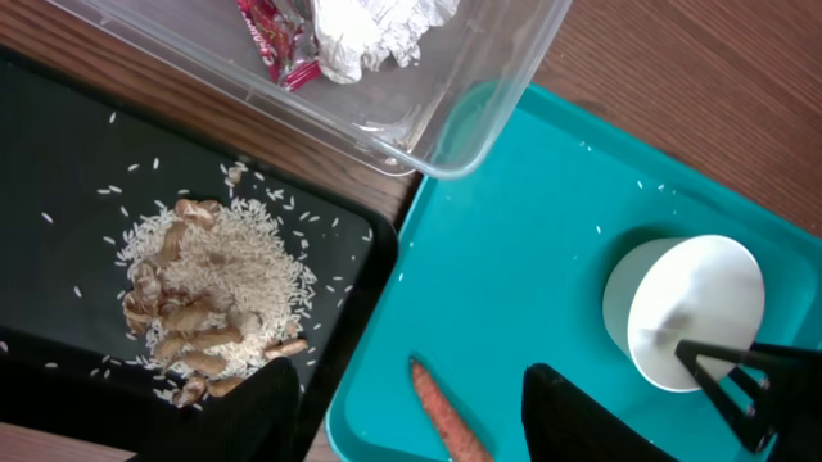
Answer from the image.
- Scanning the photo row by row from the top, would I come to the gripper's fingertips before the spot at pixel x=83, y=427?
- Yep.
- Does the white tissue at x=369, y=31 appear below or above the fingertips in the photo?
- Above.
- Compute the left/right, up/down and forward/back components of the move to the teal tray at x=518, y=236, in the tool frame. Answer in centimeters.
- Right by 7.9 cm, down by 6.7 cm, forward by 20.7 cm.
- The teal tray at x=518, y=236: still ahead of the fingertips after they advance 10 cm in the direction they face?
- Yep.
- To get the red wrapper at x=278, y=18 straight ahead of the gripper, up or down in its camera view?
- Up.
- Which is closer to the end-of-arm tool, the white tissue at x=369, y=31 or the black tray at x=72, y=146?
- The white tissue.
